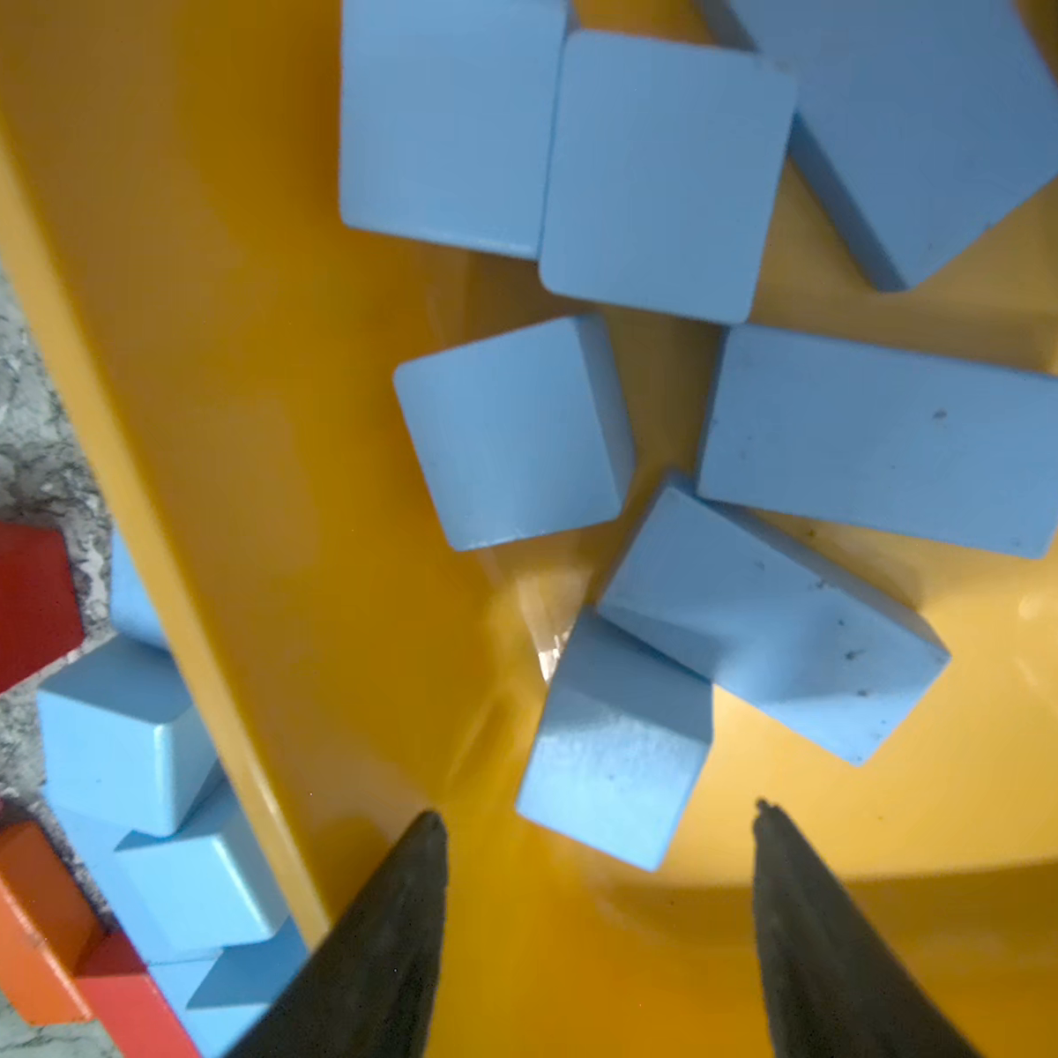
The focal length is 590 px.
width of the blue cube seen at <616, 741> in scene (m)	0.03
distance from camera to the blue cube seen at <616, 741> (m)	0.11
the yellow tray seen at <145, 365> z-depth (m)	0.06
